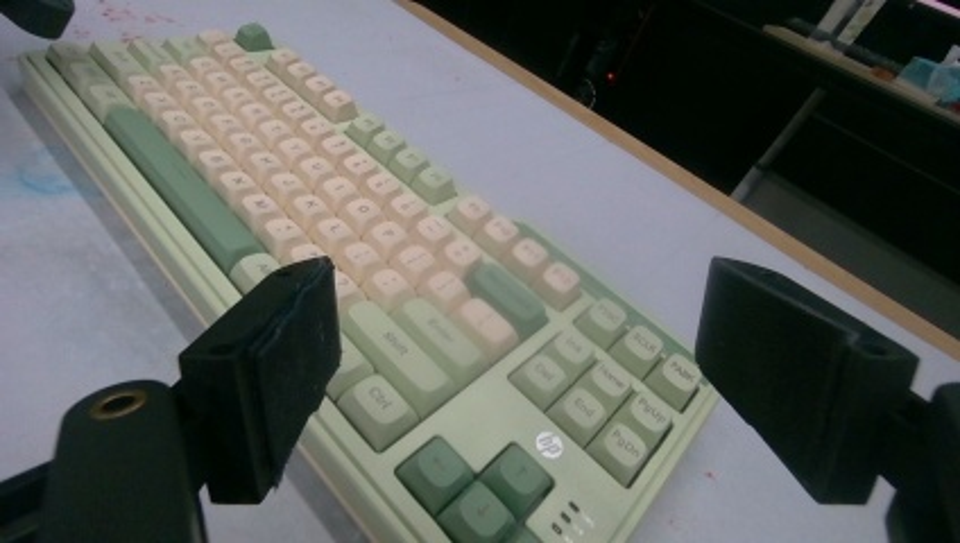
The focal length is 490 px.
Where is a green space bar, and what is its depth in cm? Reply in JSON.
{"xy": [227, 243], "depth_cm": 19.3}
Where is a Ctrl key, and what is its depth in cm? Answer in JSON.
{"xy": [379, 412], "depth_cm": 15.9}
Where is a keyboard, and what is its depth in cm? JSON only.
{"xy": [501, 428], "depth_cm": 17.4}
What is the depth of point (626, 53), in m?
1.88
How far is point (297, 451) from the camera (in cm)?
17.0
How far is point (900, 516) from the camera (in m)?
0.06
